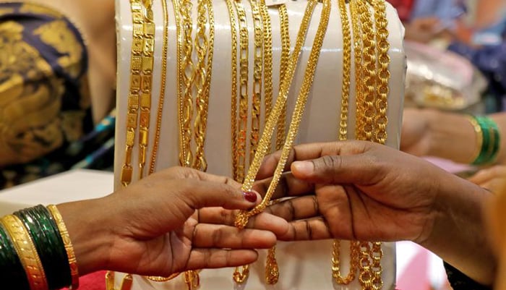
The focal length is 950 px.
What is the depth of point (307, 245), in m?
0.886
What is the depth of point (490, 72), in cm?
179.0
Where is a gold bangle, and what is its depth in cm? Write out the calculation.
Position in the image: (478, 138)
Edges: (473, 116), (476, 159)
Size in the image = √((476 − 473)² + (159 − 116)²) = 43 px
Physical size ≈ 6.0 cm
Depth = focal length × physical size / size in the image = 950 × 6.0 / 43 = 132.6 cm
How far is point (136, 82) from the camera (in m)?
0.846
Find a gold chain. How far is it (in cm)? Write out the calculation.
Position in the image: (280, 130)
Edges: (271, 284), (284, 4)
Size in the image = √((284 − 271)² + (284 − 4)²) = 280 px
Physical size ≈ 25.9 cm
Depth = focal length × physical size / size in the image = 950 × 25.9 / 280 = 87.9 cm
